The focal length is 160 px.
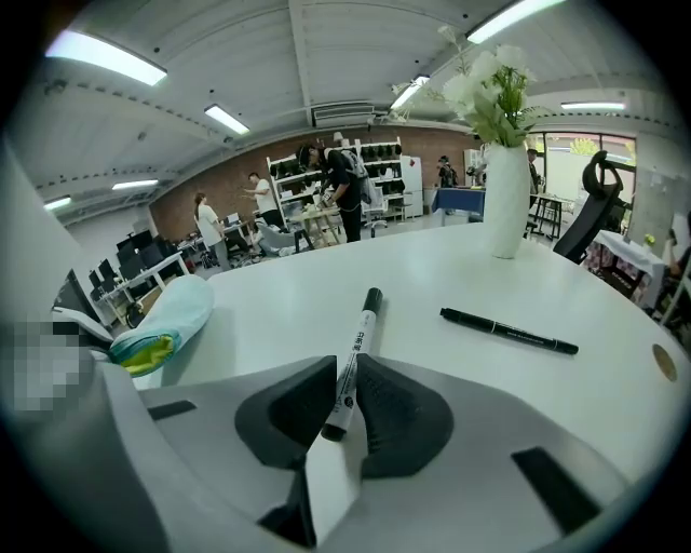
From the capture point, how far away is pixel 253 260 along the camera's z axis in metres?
2.78

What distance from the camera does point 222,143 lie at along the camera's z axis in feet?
7.80

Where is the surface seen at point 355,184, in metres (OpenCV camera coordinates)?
(0.108, -1.085, 1.768)

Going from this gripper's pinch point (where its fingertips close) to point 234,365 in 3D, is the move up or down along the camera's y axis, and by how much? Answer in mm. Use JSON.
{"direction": "down", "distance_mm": 38}

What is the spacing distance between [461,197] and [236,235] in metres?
4.52

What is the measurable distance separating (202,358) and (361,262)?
0.27 metres

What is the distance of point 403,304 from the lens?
17.8cm

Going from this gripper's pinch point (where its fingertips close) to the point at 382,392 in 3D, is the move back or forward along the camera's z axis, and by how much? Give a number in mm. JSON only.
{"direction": "back", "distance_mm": 31}

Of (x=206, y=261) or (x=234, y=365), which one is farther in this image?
(x=206, y=261)

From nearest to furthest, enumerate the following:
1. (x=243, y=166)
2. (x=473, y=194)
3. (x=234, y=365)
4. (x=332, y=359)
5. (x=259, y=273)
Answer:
(x=332, y=359), (x=234, y=365), (x=259, y=273), (x=473, y=194), (x=243, y=166)

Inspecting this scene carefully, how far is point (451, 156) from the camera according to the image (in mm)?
3557

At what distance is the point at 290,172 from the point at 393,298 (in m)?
3.98

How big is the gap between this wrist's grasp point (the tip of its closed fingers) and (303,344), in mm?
60

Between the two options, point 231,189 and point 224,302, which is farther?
point 231,189

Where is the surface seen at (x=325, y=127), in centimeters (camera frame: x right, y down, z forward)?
(-50.5, -357.0, 311.4)

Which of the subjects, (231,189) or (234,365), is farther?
(231,189)

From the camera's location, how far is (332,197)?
1.74m

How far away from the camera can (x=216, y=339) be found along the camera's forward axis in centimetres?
17.5

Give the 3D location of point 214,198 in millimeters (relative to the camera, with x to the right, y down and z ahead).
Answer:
(-3545, -2106, 3434)

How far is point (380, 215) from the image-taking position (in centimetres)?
369.2

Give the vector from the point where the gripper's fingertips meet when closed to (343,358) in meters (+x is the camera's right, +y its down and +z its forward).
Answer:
(0.005, 0.018, 0.028)

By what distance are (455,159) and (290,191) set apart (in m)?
4.65

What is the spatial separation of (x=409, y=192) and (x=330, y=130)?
2459mm

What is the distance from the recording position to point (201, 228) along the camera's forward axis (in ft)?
7.70

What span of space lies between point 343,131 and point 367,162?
1077mm

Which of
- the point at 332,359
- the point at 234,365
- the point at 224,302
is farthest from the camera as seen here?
the point at 224,302

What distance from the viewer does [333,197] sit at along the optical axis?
68.49 inches
